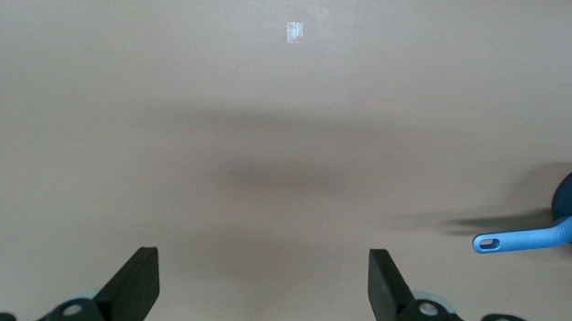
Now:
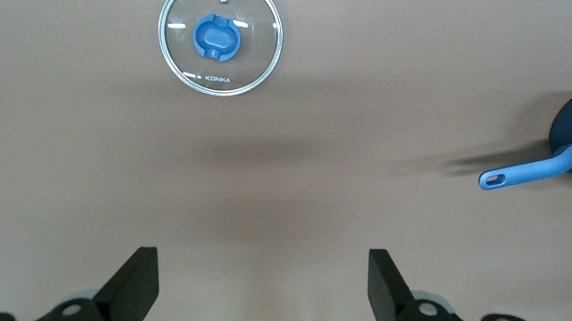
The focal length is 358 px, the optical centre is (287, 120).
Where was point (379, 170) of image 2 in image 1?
[377, 221]
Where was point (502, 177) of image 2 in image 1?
[496, 241]
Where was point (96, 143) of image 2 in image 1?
[116, 167]
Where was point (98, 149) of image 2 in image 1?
[117, 173]
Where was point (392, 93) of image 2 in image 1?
[394, 148]
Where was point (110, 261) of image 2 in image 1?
hidden
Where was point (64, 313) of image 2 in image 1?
on the gripper
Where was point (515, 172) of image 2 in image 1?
[509, 238]
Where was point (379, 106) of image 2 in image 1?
[380, 159]
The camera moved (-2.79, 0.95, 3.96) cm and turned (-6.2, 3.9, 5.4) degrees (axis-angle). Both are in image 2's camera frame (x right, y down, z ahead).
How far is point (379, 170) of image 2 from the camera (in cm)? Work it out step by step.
In image 1: (377, 221)
Lens distortion: small
Corrected for the turn = (377, 221) rotated by (6.2, -3.9, -5.4) degrees = (357, 172)
Parallax in x = 357 - 379 = -22 px
Pixels from centre = 357 - 287 = 70 px
Depth = (focal length * move right - pixels from centre * move ahead) / parallax = (358 * (-2.79) - 70 * 3.96) / (-22) = (-998.82 - 277.2) / (-22) = -1276.02 / (-22) = 58.0 cm
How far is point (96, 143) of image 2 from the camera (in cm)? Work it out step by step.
In image 1: (116, 167)
Lens distortion: small
Corrected for the turn = (116, 167) rotated by (6.2, -3.9, -5.4) degrees = (91, 146)
Parallax in x = 91 - 96 = -5 px, too small to triangulate
Estimated depth ≈ 53.5 cm
